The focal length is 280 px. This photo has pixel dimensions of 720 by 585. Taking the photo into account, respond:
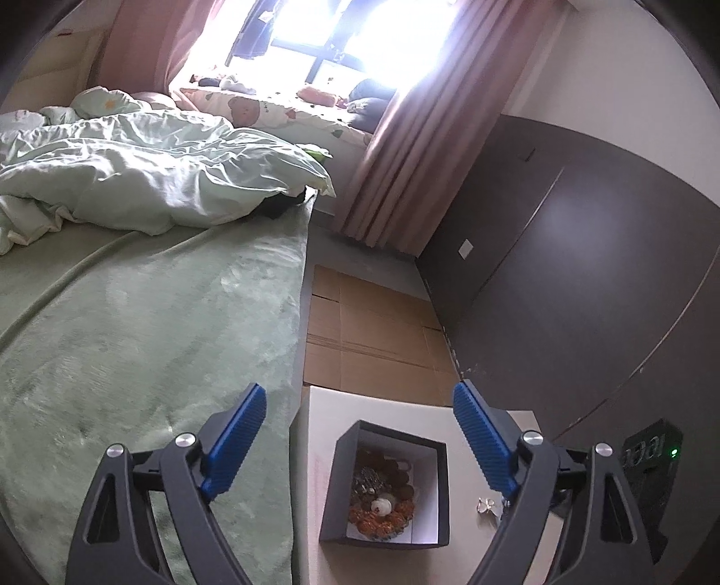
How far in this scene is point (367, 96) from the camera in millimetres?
1397

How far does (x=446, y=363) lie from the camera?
1216 mm

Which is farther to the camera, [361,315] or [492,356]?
[361,315]

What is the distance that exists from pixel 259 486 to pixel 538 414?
0.895 metres

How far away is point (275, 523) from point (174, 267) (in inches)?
14.78

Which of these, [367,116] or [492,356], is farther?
[367,116]

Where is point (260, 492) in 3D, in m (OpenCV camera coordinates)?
(-0.095, 0.176, 0.208)

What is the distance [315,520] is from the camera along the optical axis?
20.1 centimetres

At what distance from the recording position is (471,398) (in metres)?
0.102

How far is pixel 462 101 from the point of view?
1.098 meters

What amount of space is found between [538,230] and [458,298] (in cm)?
55.2

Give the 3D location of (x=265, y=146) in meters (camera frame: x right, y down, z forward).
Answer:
(-0.238, -0.401, 0.576)

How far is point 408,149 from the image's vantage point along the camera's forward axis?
4.283 ft

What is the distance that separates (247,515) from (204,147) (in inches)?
37.18

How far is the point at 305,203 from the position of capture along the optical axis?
2.488 feet

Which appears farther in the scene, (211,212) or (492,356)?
(492,356)

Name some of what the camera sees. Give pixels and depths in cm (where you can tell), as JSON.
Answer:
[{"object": "brown bead bracelet", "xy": [383, 522]}, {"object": "silver chain", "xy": [371, 479]}, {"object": "green bed", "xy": [135, 338], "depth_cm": 24.8}, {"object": "white table", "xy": [324, 405], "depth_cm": 31.1}, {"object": "black box", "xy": [338, 491], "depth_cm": 20.7}]

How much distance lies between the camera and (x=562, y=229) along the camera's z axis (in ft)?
2.659
